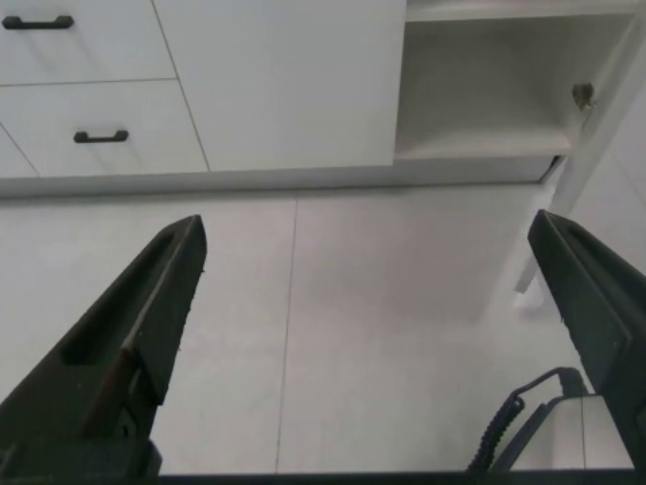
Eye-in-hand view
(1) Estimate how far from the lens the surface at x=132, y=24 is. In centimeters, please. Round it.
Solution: Roughly 70 centimeters.
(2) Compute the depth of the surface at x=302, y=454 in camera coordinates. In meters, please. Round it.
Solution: About 0.66 meters.
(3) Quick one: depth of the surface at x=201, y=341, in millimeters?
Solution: I'd estimate 796 millimeters.
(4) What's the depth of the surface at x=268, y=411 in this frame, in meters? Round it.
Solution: Its depth is about 0.71 meters.
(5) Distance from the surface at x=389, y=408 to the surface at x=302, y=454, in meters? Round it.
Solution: Roughly 0.15 meters in a straight line.
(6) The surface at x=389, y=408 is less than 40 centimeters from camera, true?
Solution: No
